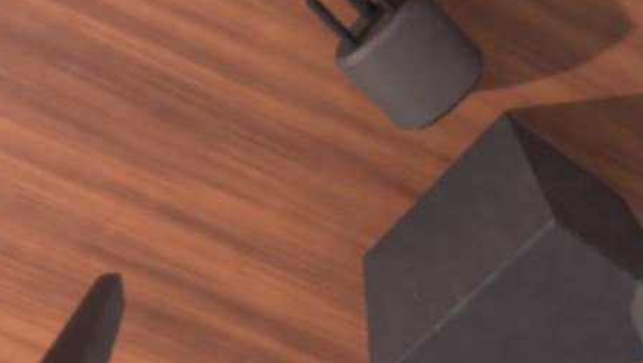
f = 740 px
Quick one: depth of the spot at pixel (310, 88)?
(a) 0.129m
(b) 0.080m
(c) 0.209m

(c) 0.209m

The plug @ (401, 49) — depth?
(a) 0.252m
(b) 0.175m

(b) 0.175m

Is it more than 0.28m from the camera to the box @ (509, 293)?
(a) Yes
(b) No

(b) No

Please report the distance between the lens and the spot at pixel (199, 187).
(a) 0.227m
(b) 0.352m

(a) 0.227m

